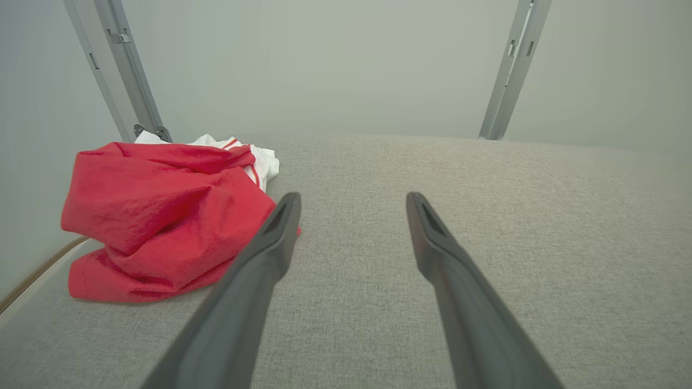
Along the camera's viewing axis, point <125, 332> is 7.1in out.
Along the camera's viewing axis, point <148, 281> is 7.5in out.
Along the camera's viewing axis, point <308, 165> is 14.2in out.
